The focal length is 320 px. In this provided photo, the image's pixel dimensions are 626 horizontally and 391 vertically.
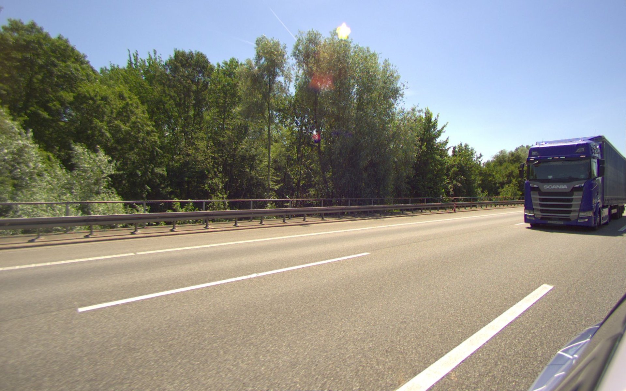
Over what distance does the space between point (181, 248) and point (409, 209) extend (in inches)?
776

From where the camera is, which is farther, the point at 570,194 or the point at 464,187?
the point at 464,187

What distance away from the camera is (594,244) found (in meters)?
9.09

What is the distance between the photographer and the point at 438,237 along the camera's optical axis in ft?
34.9

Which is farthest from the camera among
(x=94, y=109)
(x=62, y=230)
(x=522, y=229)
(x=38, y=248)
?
(x=94, y=109)

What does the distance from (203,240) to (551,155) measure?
1456cm

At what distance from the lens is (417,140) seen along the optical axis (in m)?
28.7

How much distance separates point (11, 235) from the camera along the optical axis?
1005 centimetres

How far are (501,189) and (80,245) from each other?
6405cm

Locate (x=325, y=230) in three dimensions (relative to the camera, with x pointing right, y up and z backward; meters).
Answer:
(0.63, -1.47, -12.61)

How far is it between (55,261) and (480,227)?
47.5 ft

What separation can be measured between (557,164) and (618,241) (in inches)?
270

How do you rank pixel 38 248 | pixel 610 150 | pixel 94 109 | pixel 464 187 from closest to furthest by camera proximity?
pixel 38 248, pixel 610 150, pixel 94 109, pixel 464 187

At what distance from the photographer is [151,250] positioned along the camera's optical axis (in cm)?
841

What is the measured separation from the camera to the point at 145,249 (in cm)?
848

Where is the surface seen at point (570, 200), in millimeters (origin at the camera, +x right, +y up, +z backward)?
(10809, -367, -13370)

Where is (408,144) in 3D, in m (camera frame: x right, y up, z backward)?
(9.47, 4.37, -30.77)

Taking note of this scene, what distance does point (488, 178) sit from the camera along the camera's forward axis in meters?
59.8

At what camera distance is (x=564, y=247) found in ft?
28.2

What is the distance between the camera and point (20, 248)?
8.70 metres

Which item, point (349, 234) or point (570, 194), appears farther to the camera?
point (570, 194)

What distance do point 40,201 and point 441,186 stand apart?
31.0m

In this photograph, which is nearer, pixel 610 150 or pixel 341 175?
pixel 610 150
